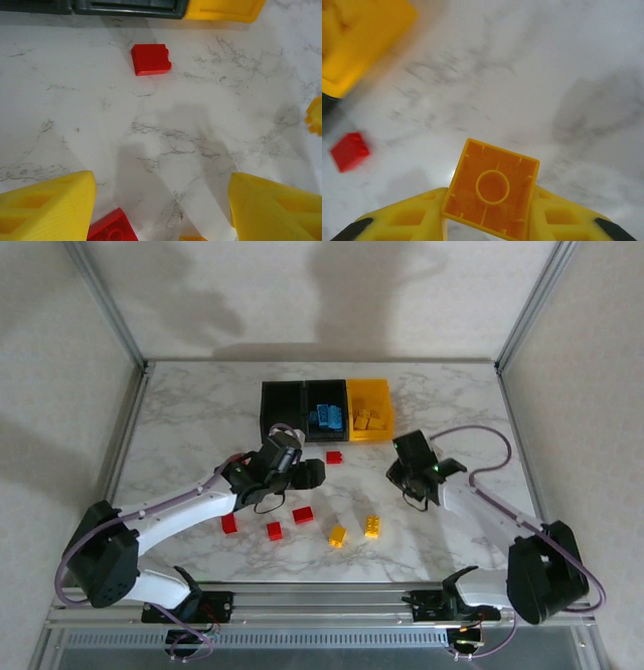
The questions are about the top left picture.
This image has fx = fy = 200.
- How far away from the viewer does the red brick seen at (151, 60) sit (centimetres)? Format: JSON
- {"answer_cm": 22.2}
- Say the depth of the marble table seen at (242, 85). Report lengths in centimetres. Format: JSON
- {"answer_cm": 29.7}
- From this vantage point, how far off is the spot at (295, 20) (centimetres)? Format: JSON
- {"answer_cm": 37.5}
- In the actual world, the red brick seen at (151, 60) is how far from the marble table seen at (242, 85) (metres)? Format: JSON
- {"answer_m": 0.153}
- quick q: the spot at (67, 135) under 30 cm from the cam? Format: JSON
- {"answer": true}
